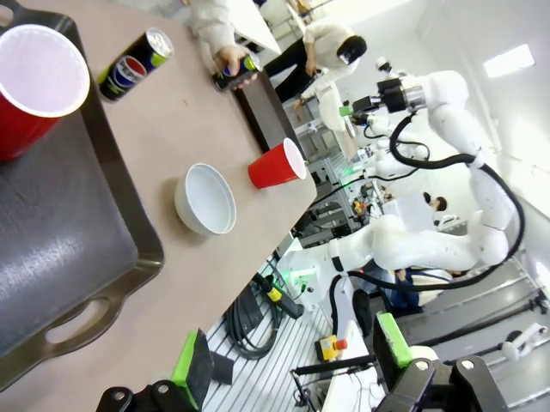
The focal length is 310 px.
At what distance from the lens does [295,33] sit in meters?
3.649

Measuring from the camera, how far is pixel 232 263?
52.6 cm

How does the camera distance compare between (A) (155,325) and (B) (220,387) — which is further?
(B) (220,387)

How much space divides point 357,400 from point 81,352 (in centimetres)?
104.8

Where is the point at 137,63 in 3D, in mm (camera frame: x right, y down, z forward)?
(-176, -189, 341)

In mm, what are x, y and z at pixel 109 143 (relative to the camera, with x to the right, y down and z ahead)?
(-201, -82, 338)

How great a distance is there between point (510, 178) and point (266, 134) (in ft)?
11.437

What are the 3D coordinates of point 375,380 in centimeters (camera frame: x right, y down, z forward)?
(45.5, 76.5, 121.0)

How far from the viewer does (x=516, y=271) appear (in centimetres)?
301.6

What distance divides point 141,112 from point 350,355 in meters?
1.049

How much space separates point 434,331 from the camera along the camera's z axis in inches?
122.50

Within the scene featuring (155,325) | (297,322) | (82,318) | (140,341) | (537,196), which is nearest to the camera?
(82,318)

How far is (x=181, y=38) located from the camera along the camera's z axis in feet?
2.056

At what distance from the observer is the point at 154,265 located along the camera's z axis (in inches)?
13.65

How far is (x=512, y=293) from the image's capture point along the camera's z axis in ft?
9.257

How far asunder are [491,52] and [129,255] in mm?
3677

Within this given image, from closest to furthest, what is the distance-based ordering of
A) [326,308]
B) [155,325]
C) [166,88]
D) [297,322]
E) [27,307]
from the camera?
1. [27,307]
2. [155,325]
3. [166,88]
4. [297,322]
5. [326,308]

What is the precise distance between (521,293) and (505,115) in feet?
6.695

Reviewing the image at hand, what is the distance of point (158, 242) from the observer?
1.172ft

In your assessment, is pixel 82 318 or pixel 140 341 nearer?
pixel 82 318

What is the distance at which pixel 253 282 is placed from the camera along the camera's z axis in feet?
2.639

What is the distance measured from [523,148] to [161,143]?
3544 mm

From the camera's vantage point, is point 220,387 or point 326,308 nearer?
point 220,387
